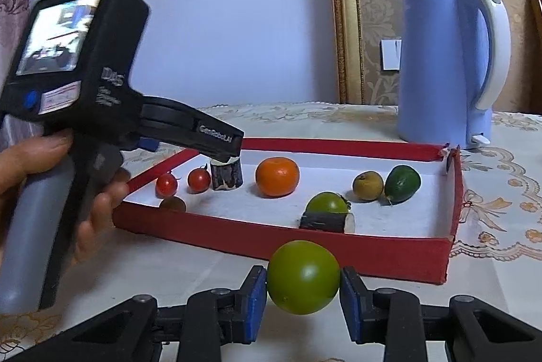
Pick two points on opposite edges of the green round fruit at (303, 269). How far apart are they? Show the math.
Actual size ≈ 3.0 cm
Edges: (303, 240), (303, 315)
Size in the image = 315 - 240 = 75 px
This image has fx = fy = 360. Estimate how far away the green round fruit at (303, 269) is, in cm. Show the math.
Distance = focal length · actual size / size in the image = 360 · 3.0 / 75 = 14.4 cm
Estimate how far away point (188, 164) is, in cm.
43.9
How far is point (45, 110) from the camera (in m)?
0.142
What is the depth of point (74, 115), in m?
0.148
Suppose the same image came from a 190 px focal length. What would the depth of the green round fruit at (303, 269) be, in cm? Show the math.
Distance = focal length · actual size / size in the image = 190 · 3.0 / 75 = 7.6 cm
